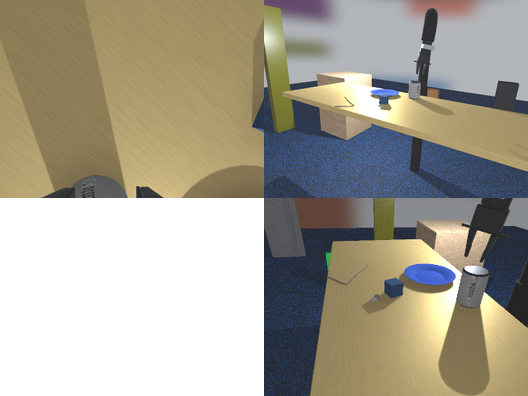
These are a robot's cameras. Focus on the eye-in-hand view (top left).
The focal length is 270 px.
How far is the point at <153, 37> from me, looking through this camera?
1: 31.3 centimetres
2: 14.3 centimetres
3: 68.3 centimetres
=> 1: 31.3 centimetres
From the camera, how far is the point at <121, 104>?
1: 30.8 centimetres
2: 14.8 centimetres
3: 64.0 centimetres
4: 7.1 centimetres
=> 1: 30.8 centimetres
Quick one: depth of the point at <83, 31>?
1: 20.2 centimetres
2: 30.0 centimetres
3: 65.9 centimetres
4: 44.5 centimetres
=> 2: 30.0 centimetres
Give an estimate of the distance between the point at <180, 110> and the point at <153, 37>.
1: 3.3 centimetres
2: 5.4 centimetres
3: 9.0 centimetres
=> 3: 9.0 centimetres
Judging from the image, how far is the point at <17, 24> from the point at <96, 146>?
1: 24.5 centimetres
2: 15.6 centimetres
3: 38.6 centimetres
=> 2: 15.6 centimetres
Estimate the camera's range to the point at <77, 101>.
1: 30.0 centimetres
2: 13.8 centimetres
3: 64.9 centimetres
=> 1: 30.0 centimetres
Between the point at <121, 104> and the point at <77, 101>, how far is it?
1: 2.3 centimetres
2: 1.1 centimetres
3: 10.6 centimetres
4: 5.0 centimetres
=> 4: 5.0 centimetres
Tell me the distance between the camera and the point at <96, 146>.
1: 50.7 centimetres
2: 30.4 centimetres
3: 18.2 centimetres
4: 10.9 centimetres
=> 2: 30.4 centimetres
